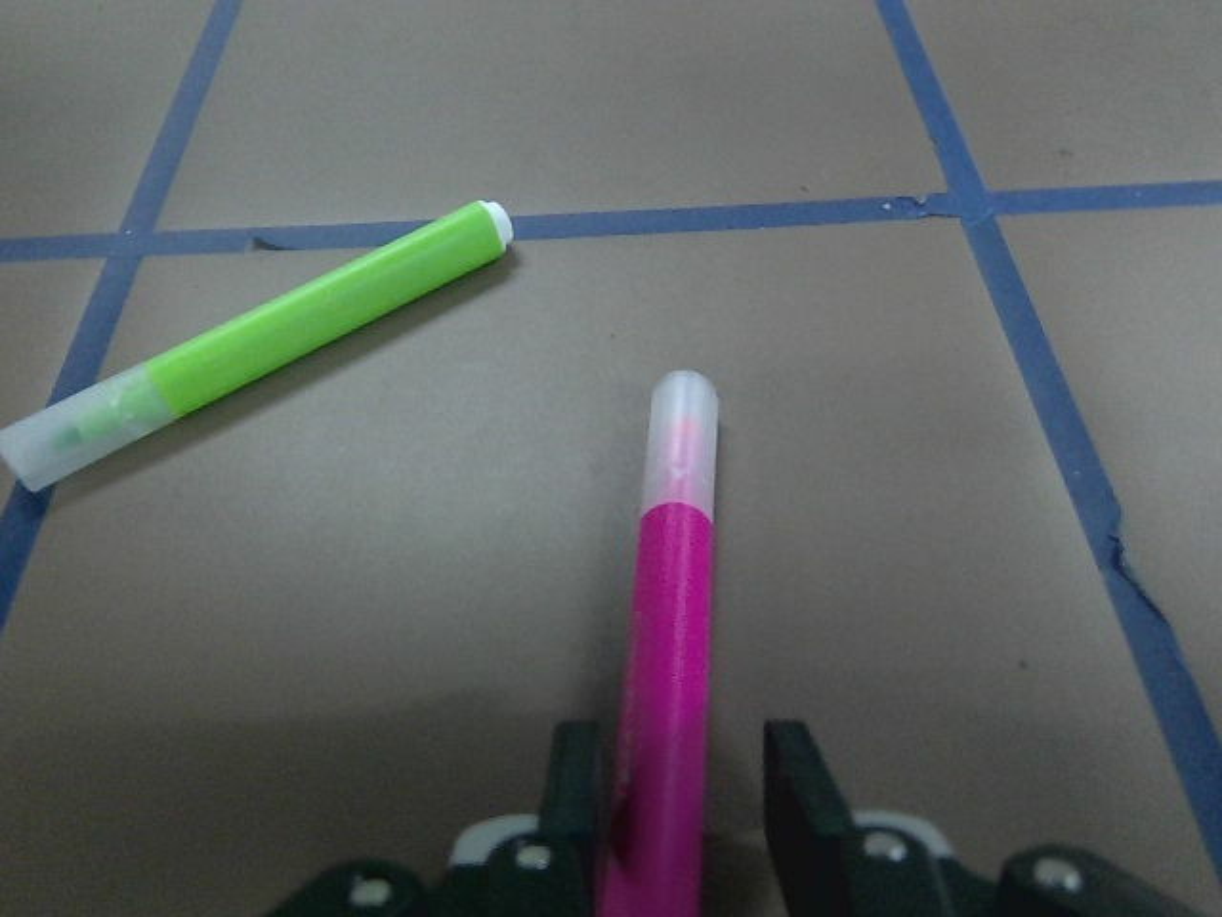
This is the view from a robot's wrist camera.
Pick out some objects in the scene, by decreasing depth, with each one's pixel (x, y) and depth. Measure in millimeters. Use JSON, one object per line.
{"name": "green marker", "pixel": [88, 425], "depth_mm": 203}
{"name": "pink marker", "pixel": [652, 868], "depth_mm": 141}

